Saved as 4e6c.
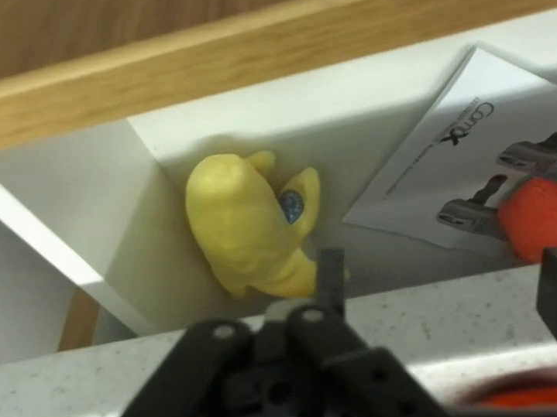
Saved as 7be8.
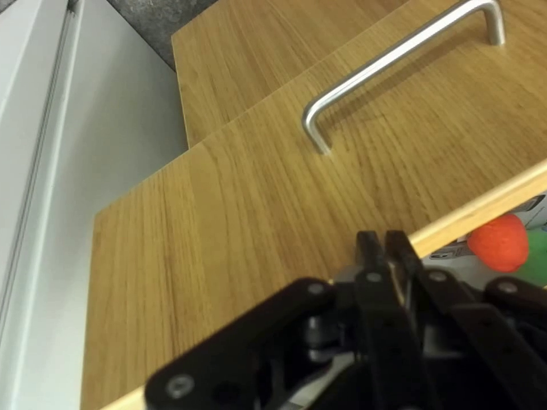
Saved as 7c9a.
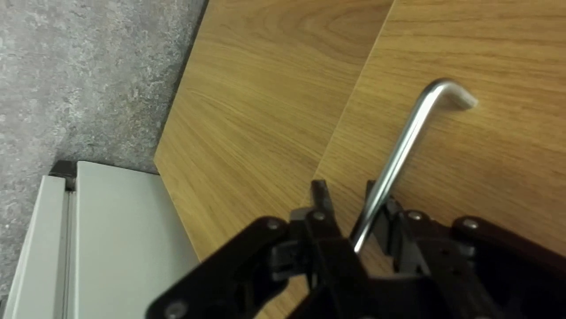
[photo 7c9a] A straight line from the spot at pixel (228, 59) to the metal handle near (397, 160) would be 426 mm long.
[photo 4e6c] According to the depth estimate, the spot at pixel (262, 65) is 133 mm from the camera.
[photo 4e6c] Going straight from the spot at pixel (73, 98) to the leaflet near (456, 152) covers 235 mm.
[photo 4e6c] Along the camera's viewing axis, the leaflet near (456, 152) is 321 mm out.
